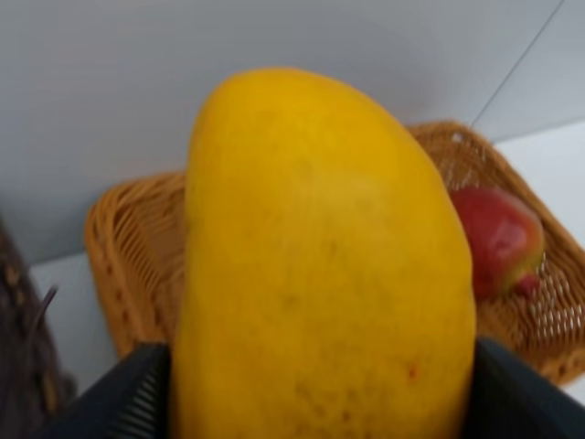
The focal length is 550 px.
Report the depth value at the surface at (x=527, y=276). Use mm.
344
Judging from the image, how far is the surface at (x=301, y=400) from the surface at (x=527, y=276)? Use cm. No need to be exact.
30
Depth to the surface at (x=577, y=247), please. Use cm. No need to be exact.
36
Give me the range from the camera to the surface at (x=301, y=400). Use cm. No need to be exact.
8
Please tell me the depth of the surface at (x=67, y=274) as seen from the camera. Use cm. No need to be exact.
34
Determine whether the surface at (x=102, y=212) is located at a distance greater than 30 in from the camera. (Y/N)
N
